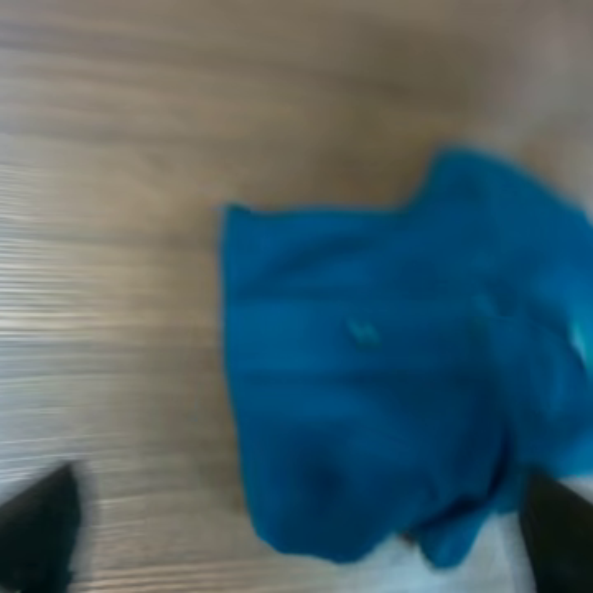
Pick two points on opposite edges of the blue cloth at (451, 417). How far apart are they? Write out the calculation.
Real size ≈ 23.0 cm
Edge pixels: (416, 194), (471, 543)
Size in the image = √((471 − 416)² + (543 − 194)²) = 353 px
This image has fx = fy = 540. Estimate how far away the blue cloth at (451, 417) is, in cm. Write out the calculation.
Depth = focal length × real size ÷ size in the image = 540 × 23.0 ÷ 353 = 35.2 cm
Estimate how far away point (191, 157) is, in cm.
29.1
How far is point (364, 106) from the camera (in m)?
0.325
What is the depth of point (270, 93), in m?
0.306
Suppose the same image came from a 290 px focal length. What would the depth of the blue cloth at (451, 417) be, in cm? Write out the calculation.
Depth = focal length × real size ÷ size in the image = 290 × 23.0 ÷ 353 = 18.9 cm
